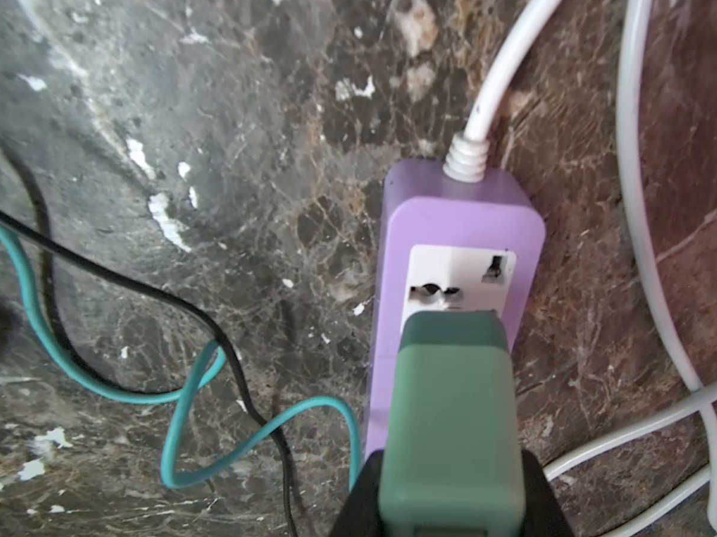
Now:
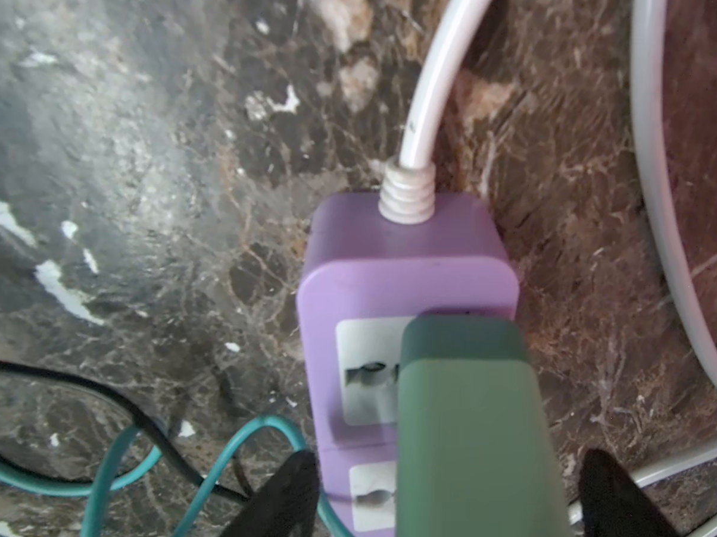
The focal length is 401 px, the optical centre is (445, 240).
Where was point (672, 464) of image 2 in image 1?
[632, 431]
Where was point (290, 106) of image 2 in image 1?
[368, 92]
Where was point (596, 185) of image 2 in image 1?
[586, 178]
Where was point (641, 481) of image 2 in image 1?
[607, 444]
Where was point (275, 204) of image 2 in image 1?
[343, 166]
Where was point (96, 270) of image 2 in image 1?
[195, 205]
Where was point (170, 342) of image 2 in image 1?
[239, 273]
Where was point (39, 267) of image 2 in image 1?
[152, 197]
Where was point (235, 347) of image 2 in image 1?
[290, 283]
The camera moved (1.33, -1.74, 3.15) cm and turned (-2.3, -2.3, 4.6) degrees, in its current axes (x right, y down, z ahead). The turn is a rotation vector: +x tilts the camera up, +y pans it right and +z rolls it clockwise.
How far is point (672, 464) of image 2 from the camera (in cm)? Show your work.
In image 1: (632, 431)
Lens distortion: small, but non-square pixels can throw off triangulation
Estimated depth: about 17.9 cm
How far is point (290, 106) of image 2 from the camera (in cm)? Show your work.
In image 1: (368, 92)
Lens distortion: small, but non-square pixels can throw off triangulation
Estimated depth: about 9.4 cm
